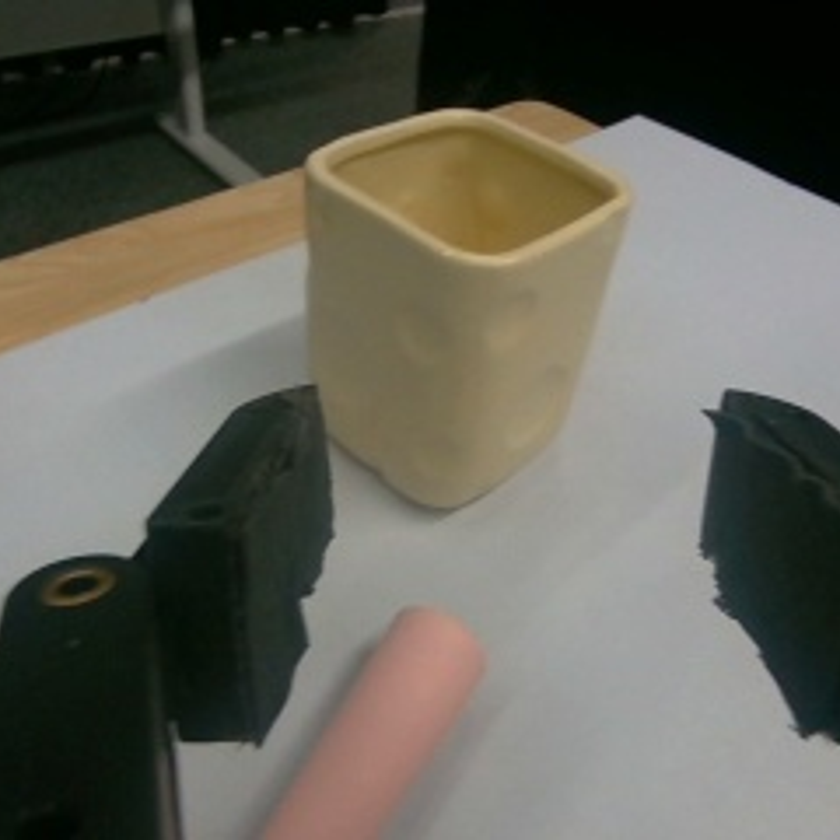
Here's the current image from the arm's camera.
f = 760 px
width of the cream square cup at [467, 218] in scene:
10 cm
